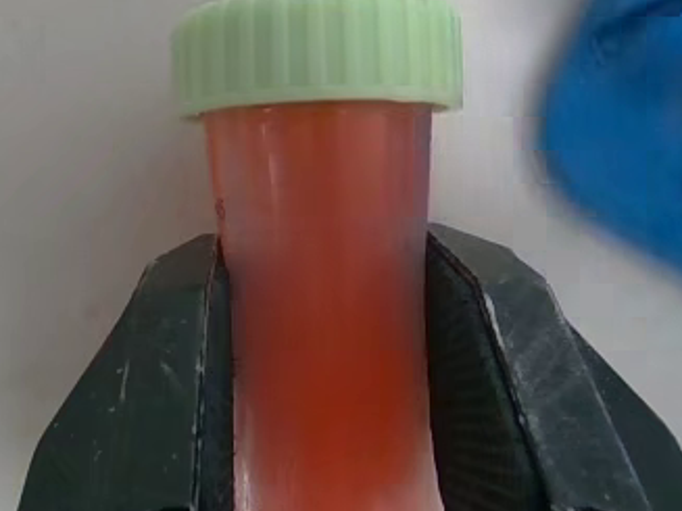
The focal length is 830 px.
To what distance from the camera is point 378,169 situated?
0.085 meters

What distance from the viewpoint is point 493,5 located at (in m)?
0.131

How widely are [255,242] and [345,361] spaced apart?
15 mm

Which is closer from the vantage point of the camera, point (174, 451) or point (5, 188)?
point (174, 451)

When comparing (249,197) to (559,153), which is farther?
(559,153)

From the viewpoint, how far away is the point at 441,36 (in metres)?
0.087

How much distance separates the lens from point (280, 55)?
0.080m

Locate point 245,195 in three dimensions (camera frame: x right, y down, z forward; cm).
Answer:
(-1.0, -0.6, 8.6)

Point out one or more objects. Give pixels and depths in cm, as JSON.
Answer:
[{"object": "red tube", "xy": [326, 393], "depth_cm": 8.7}]

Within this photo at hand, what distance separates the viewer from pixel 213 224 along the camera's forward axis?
0.114 m

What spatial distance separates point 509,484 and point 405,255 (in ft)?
0.094

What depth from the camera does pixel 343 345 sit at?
0.087 metres

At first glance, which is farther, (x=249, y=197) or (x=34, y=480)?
(x=249, y=197)

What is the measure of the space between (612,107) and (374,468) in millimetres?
76

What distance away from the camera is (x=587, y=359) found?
0.239 ft

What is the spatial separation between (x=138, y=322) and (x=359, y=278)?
0.023 meters

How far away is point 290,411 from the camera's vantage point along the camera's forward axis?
3.47 inches

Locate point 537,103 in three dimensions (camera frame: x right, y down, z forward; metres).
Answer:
(0.031, -0.024, 0.134)
